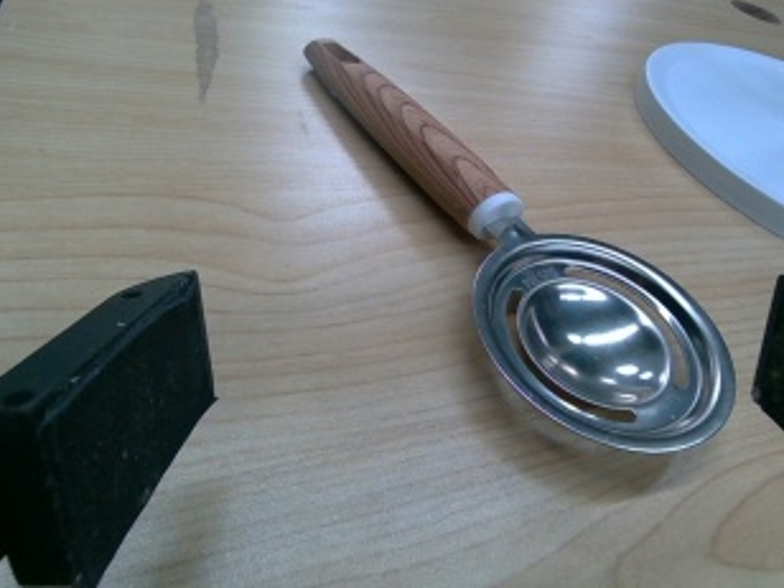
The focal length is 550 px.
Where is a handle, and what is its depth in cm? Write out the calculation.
Position in the image: (439, 161)
Endpoints: (390, 152), (428, 115)
Apparent span = sqrt((428 - 390)^2 + (152 - 115)^2) = 53 px
Physical span: about 1.8 cm
Depth = focal length * physical span / apparent span = 550 * 1.8 / 53 = 18.7 cm
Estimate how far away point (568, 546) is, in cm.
12.0
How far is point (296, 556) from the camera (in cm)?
10.6
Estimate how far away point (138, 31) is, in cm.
22.2
